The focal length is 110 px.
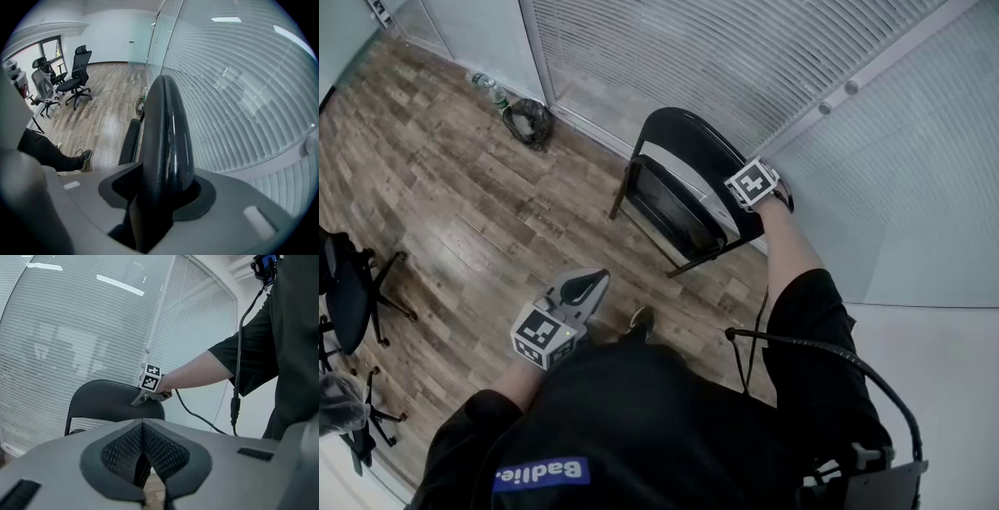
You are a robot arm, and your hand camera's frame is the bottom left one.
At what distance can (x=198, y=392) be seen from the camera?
0.984m

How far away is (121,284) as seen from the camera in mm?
534

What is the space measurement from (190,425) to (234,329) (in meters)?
1.212

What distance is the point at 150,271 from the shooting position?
23.35 inches

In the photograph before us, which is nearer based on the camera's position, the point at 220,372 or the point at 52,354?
the point at 220,372

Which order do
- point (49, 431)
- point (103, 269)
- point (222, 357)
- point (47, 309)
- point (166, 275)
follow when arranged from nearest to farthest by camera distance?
point (222, 357) → point (47, 309) → point (103, 269) → point (49, 431) → point (166, 275)

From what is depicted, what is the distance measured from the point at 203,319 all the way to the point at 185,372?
0.814 m

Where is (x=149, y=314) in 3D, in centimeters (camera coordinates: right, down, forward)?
(-6.1, -48.1, 66.7)

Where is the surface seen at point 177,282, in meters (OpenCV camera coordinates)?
(0.195, -0.852, 0.712)

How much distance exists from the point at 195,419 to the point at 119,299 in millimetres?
1183

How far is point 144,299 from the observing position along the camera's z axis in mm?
628

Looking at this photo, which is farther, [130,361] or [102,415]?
[130,361]

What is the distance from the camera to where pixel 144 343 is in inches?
27.44

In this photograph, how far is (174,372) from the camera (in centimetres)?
40.0

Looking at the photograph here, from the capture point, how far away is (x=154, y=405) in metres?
0.489

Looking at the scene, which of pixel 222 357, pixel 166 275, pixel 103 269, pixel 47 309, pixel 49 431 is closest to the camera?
pixel 222 357

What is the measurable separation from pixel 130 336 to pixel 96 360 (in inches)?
10.85

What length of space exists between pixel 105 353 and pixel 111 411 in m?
0.378

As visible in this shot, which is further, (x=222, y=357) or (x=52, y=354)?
(x=52, y=354)

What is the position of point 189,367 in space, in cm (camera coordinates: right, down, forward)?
(10.2, -5.1, 36.6)

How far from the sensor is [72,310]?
1.462ft

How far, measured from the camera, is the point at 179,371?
389mm

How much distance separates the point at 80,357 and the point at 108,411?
0.399 meters
